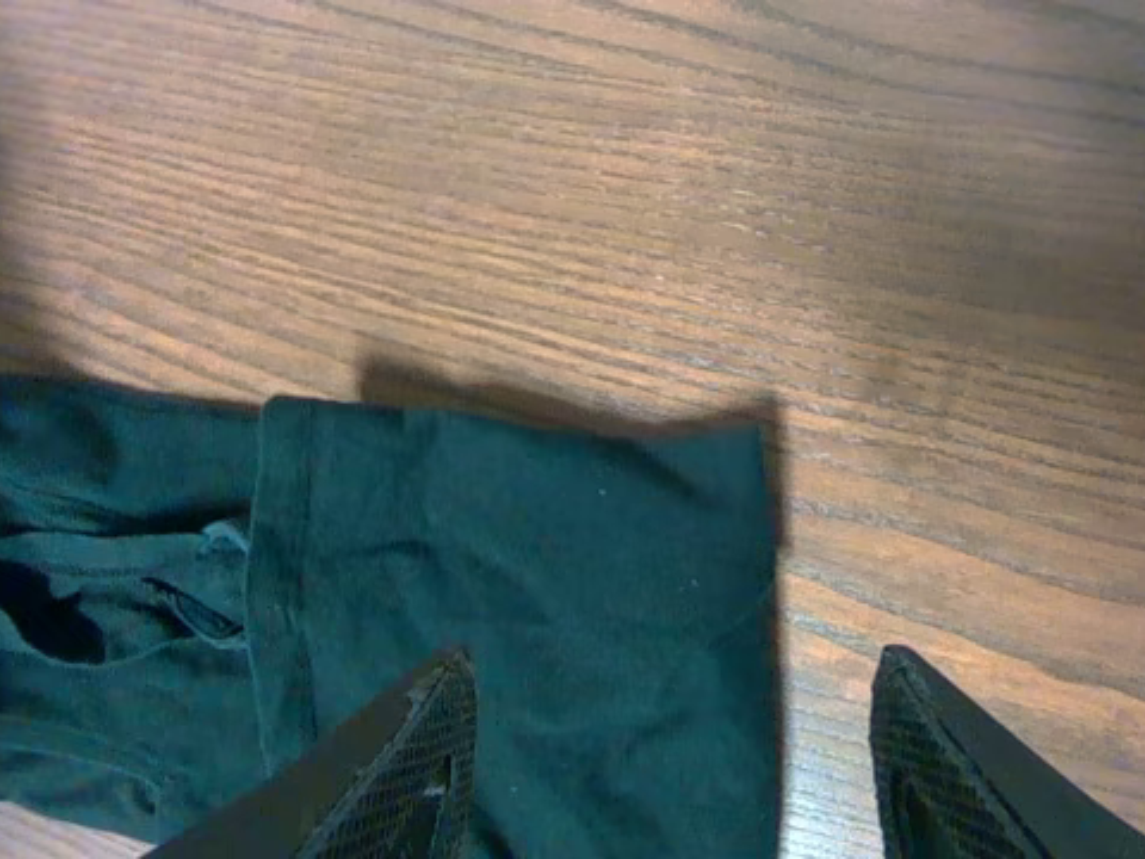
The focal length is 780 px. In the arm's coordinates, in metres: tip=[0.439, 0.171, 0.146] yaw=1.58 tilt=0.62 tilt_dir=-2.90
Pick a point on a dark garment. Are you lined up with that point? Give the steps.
Dark garment: pixel (206, 564)
Where the gripper would land, going straight down: (753, 620)
Error right in the picture ≈ -0.191 m
Error up in the picture ≈ 0.016 m
Picture right, in the arm's axes = (cos(yaw), sin(yaw)) = (cos(1.58), sin(1.58)) = (-0.009, 1.000)
Picture up, in the arm's axes = (-sin(yaw), cos(yaw)) = (-1.000, -0.009)
Move = error right × picture right + error up × picture up = -0.191 × (-0.009, 1.000) + 0.016 × (-1.000, -0.009) = (-0.014, -0.191) m
Target = tip + move = (0.439, 0.171) + (-0.014, -0.191) = (0.425, -0.020) m
Distance to move = √((-0.014)² + (-0.191)²) = 0.192 m
Lined up (within 0.02 m)? 0.192 ≥ 0.02, so no
